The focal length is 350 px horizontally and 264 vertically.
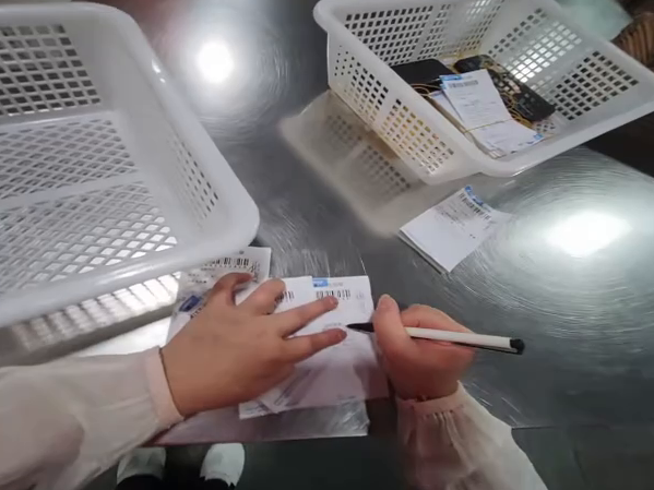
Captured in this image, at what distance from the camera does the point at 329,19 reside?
327 mm

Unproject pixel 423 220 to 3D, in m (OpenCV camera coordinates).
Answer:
(0.107, -0.036, 0.392)

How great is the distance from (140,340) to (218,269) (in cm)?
9.4

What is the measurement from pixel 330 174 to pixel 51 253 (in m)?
0.368

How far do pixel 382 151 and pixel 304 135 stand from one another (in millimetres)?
150

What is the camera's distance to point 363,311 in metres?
0.335

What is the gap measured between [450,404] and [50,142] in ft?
1.504

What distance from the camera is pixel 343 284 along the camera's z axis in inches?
13.37

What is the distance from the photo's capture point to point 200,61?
3066mm

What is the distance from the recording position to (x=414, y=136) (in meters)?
0.360

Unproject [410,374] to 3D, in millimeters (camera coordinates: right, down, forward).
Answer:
(60, 124, 271)

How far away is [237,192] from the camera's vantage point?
22.4 cm

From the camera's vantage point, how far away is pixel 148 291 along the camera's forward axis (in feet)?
0.972

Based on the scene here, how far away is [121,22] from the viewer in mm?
250

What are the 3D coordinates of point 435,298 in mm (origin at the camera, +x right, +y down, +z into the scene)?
(253, 165, 854)

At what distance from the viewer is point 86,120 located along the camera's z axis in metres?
0.327
